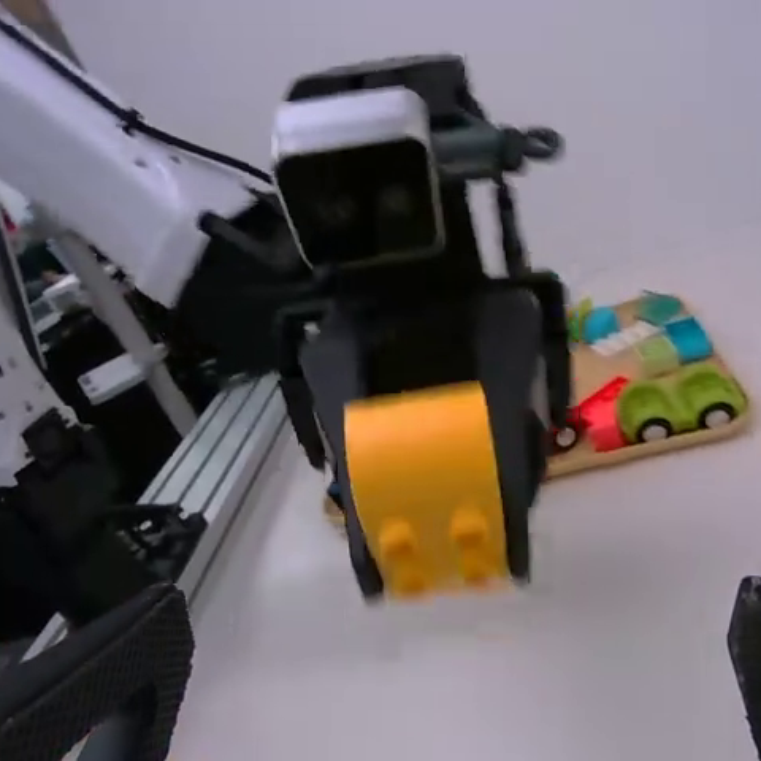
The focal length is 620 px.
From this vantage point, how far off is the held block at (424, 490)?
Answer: I'd say 137 millimeters.
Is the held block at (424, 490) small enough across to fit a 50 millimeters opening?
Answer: Yep.
